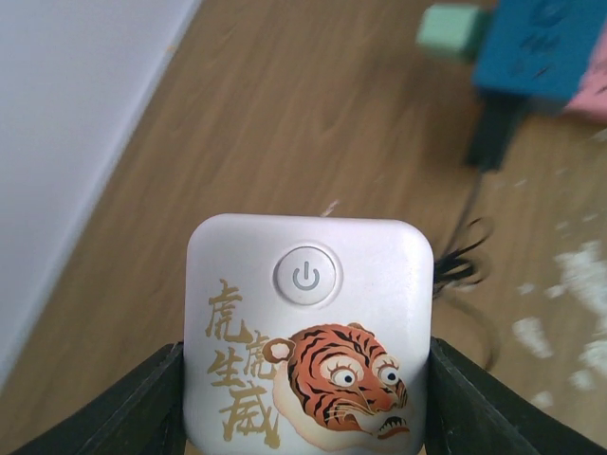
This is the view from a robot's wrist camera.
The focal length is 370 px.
Operator: What's the 3D distance the spot at (89, 18) to the spot at (383, 321)? No need to be exact.
Robot: I get 17 inches.
Operator: What's the 3D distance the spot at (101, 409) to the spot at (71, 74)? No need to be exact.
Robot: I get 16 inches.
Operator: What's the 3D distance the spot at (500, 211) to the spot at (437, 33)? No need to be exact.
Robot: I get 5 inches.
Operator: Give me the depth of the spot at (71, 74). No need to be exact.
Robot: Estimated at 14 inches.
